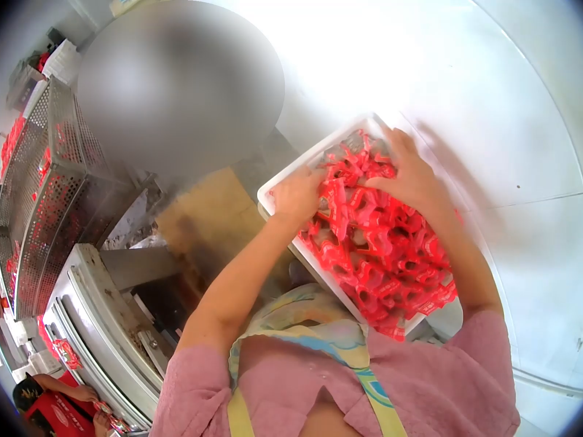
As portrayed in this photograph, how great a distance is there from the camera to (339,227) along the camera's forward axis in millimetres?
435

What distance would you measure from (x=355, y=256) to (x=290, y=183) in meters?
0.222

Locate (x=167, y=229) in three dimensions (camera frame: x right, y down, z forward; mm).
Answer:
(-774, 70, 1246)

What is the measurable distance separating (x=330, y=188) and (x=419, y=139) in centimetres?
22.4

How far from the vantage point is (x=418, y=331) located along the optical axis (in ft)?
3.800

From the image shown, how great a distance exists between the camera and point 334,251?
42.4cm

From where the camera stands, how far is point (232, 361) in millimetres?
220

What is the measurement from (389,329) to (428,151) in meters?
0.398

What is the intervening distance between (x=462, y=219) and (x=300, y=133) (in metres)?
0.793

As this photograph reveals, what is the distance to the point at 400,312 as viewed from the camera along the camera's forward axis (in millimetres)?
452

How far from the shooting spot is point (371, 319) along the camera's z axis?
1.381 feet

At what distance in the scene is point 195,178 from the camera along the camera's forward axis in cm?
118.9

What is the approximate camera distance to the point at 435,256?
39.4 centimetres

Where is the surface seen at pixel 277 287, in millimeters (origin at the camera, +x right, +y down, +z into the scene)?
(-83, 395, 1245)

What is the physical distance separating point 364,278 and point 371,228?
99mm

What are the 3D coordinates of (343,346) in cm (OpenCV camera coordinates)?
(6.5, 16.3, 24.7)

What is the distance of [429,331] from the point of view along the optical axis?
120.5 cm

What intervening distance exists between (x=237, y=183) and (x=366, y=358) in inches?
42.46
